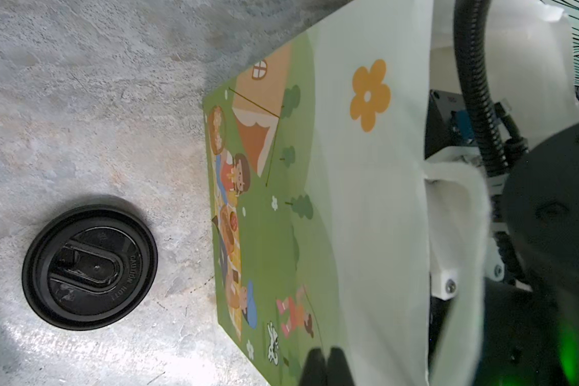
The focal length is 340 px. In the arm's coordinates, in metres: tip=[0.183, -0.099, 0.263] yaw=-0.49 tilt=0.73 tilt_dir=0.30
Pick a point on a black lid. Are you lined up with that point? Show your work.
Black lid: at (90, 261)
Spot straight below the gripper: (161, 235)
Gap right in the image ~ -0.053 m
Gap up in the image ~ -0.010 m
Image right, in the arm's axes = (cos(yaw), sin(yaw)) = (cos(-0.49), sin(-0.49)) = (0.882, -0.471)
Image up, in the arm's axes = (-sin(yaw), cos(yaw)) = (0.471, 0.882)
Move = gap right * image right + gap up * image up = -0.053 * (0.882, -0.471) + (-0.010) * (0.471, 0.882) = (-0.051, 0.016) m
Goal = tip + move = (0.183, -0.099) + (-0.051, 0.016) = (0.132, -0.083) m
Distance to move = sqrt((-0.051)**2 + 0.016**2) = 0.053 m
Lined up (within 0.02 m)? 0.053 >= 0.02, so no
